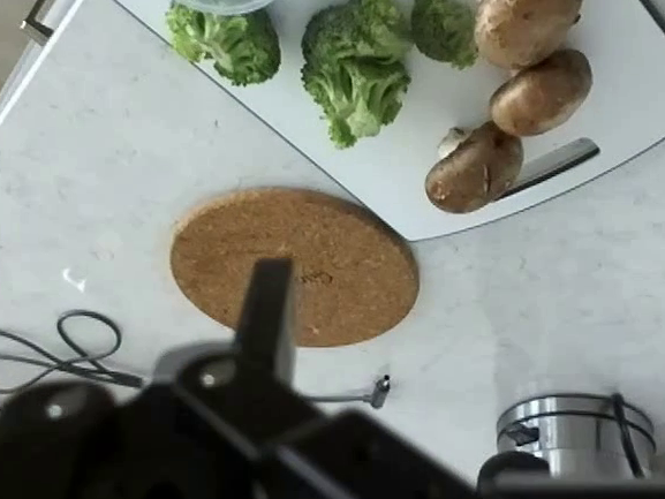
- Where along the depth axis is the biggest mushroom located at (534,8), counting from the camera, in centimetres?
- 36.8 centimetres
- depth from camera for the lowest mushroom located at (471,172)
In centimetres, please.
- 45.2 centimetres
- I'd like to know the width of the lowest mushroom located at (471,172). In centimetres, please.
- 4.1 centimetres
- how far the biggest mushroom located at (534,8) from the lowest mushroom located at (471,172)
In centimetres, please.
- 11.0 centimetres
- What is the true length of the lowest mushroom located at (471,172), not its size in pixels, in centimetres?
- 5.8 centimetres
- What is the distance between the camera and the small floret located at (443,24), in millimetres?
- 407 millimetres
